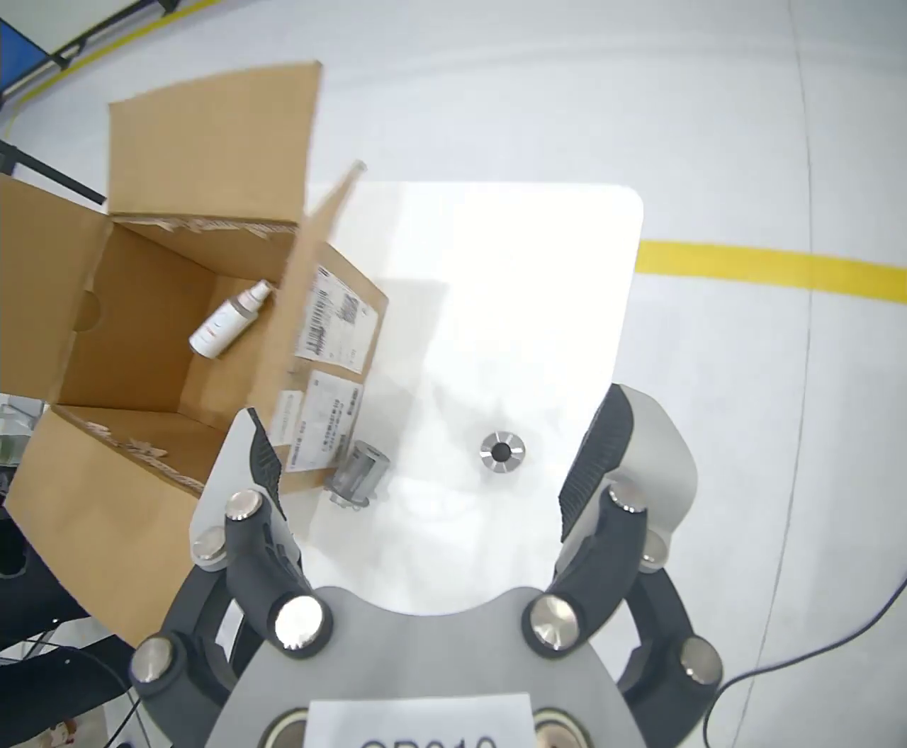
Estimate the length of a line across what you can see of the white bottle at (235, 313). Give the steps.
True size ≈ 13.4 cm
Endpoints: (196, 353), (267, 282)
Size in the image = √((267 − 196)² + (353 − 282)²) = 100 px
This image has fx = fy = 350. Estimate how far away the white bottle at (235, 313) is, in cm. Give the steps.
Distance from the camera = focal length × true size / size in the image = 350 × 13.4 / 100 = 46.9 cm
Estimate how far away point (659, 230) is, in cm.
89.3
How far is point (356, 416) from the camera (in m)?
0.42
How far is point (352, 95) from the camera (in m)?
1.33
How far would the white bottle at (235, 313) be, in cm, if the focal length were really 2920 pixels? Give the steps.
Distance from the camera = focal length × true size / size in the image = 2920 × 13.4 / 100 = 391.3 cm
